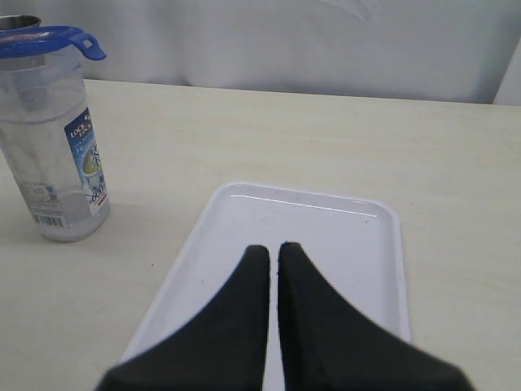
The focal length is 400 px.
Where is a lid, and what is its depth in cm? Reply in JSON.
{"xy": [33, 41], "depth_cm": 29.5}
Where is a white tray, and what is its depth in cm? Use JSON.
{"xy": [350, 236], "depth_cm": 41.6}
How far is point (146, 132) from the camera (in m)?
0.59
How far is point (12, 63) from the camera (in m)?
0.30
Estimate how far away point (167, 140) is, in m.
0.58
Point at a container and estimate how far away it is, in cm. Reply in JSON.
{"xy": [47, 142], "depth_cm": 33.2}
